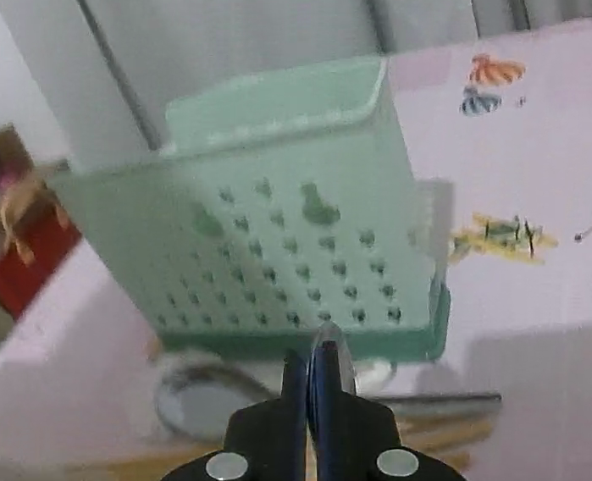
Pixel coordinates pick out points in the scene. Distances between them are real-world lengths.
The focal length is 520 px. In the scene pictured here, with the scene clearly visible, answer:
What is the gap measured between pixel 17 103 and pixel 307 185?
51.49 inches

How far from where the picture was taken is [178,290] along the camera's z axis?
0.283 meters

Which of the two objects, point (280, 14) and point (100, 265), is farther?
point (280, 14)

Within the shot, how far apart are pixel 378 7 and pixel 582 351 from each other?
0.970 metres

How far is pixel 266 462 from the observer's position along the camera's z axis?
8.2cm

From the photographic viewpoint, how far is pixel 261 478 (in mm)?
79

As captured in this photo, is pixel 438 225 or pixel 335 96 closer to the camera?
pixel 335 96

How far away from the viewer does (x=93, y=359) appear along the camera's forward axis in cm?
35.6

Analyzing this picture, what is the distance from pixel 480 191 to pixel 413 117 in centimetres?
15.3

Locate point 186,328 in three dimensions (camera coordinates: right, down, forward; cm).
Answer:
(-6.6, 5.3, 30.7)

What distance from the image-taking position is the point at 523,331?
248 millimetres

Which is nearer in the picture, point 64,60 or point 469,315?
point 469,315

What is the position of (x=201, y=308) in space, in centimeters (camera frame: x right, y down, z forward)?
(-5.3, 3.8, 28.8)

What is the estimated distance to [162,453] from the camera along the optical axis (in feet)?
0.869

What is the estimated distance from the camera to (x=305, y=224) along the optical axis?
0.733ft

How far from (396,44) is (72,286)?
858 millimetres

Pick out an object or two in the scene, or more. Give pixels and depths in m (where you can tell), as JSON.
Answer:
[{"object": "mint green utensil holder", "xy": [278, 229], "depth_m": 0.230}, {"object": "large metal spoon", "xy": [201, 398], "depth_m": 0.261}, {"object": "small metal spoon", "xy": [329, 334]}]

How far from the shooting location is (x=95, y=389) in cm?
32.8
